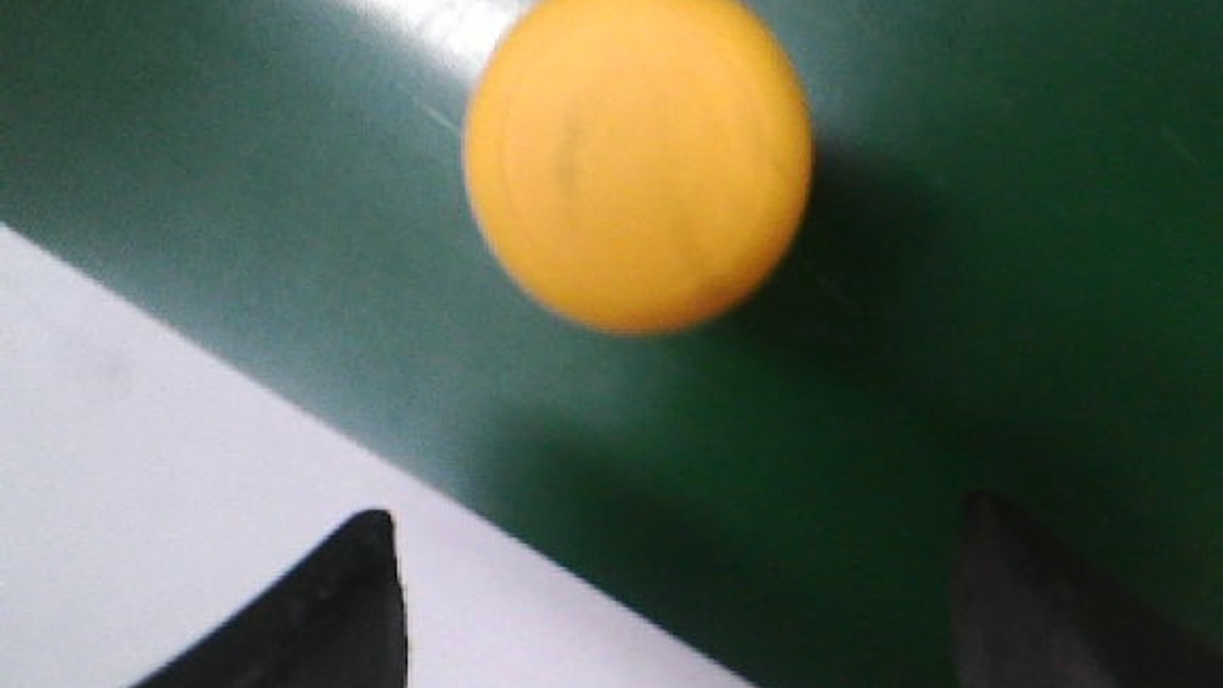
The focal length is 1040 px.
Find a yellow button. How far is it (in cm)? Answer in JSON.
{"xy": [640, 147], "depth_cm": 11.1}
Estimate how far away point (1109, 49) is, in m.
0.181
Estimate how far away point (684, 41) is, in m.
0.110
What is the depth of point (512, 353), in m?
0.192
